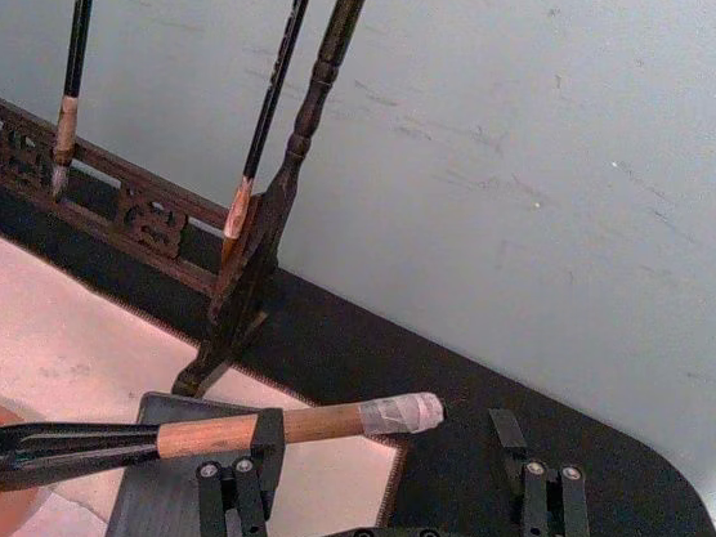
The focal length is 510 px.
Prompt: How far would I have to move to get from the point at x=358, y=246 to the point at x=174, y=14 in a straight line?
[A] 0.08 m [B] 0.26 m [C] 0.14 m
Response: B

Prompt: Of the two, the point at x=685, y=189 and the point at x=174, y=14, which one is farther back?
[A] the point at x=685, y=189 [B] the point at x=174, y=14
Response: B

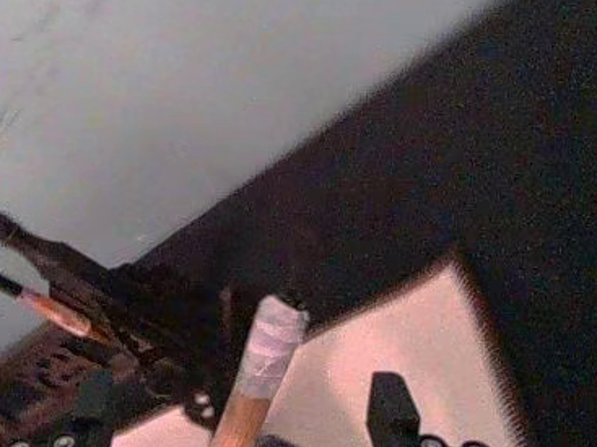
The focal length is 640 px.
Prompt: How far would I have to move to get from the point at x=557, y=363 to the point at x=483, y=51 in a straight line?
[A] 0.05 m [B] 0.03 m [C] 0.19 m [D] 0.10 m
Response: C

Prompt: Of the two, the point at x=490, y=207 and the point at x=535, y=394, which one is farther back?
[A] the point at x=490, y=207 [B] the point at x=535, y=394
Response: A

